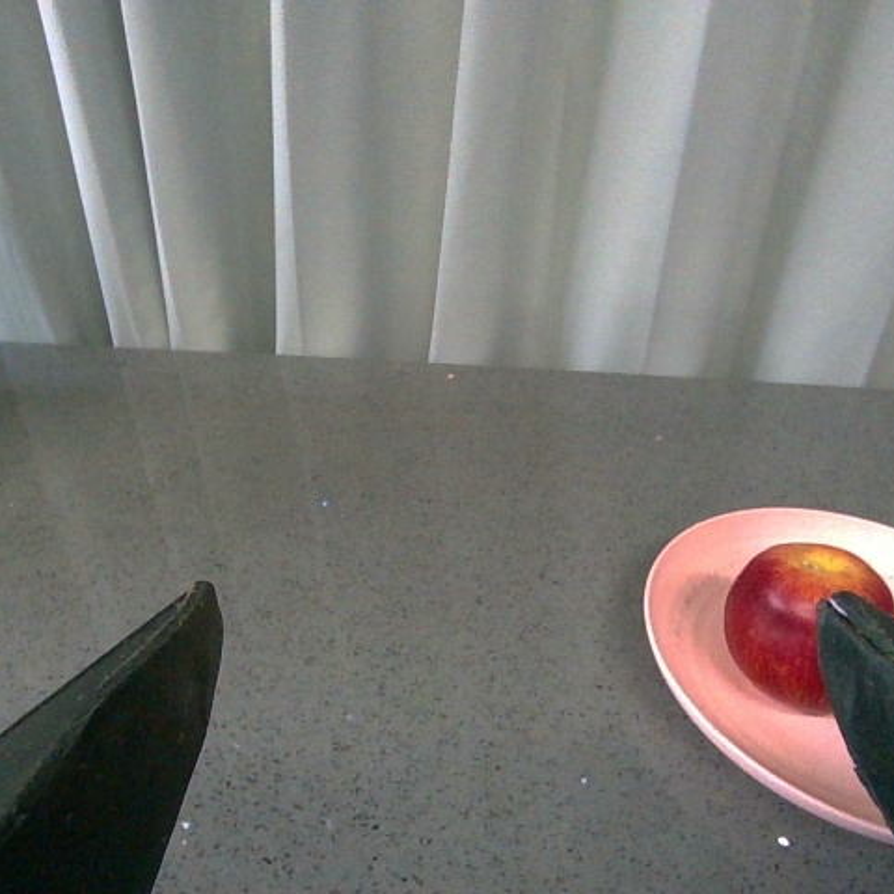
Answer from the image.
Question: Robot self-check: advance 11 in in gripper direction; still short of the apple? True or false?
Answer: False

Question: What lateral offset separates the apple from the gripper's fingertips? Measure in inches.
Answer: right 6.2

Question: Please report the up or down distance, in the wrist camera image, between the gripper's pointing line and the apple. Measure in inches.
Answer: down 6.7

